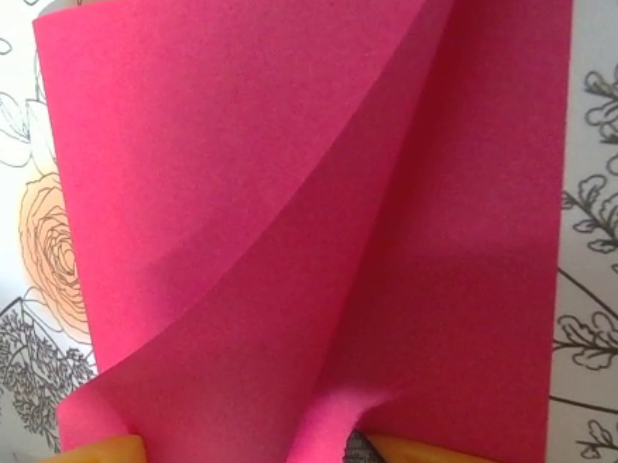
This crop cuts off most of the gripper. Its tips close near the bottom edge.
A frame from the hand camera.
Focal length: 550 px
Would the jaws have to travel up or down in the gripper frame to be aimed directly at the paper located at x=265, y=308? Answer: Up.
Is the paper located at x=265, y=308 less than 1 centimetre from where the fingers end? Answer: No.
